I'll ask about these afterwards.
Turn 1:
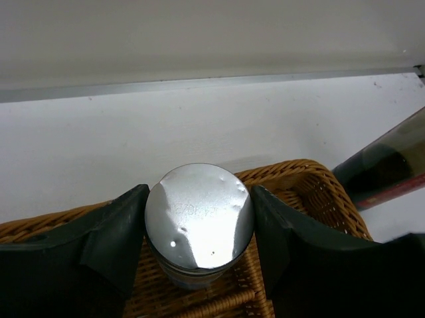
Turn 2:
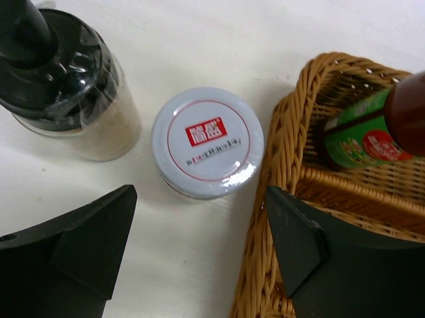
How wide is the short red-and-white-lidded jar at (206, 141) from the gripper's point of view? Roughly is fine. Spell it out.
Sixty-one millimetres
